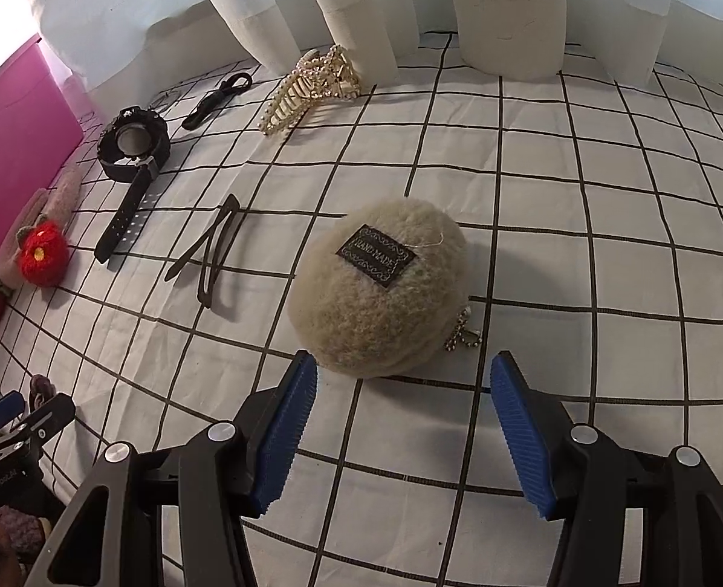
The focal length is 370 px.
Estimate how far from the lens point (236, 218) is. A rough figure will do.
21 cm.
Point (272, 25) — depth? A rough figure will do.
25 cm.
Is point (262, 54) nearer than 55 cm to the camera or not?
Yep.
In the actual world, point (236, 218) is how far from point (547, 272)? A rough figure will do.
17 cm.
Range to point (249, 433)? A rough figure will do.
8 cm.
How far does point (364, 149) lie from the point of view of this shot? A rough figure will do.
22 cm.
How far is point (292, 584) from me, looking through this camera? A rough figure will do.
11 cm.
what depth is point (547, 272) at
A rough figure will do.
15 cm.
